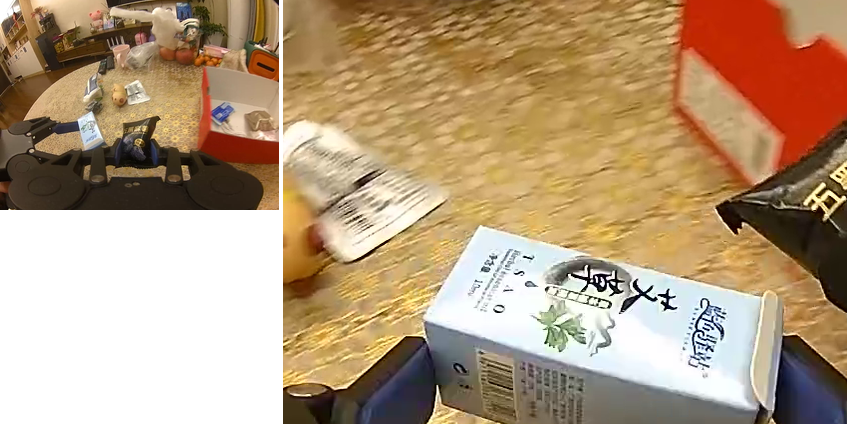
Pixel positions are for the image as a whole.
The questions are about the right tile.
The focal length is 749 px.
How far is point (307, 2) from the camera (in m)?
0.502
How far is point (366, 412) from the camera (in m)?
0.107
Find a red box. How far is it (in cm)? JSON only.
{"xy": [769, 96], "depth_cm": 37.2}
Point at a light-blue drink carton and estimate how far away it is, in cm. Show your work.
Location: (600, 356)
Endpoints: (425, 315), (776, 396)
Span in the image = sqrt((776 - 425)**2 + (396 - 315)**2) = 360 px
Actual span ~ 6.6 cm
Distance = focal length * actual span / span in the image = 749 * 6.6 / 360 = 13.7 cm
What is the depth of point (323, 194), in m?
0.366
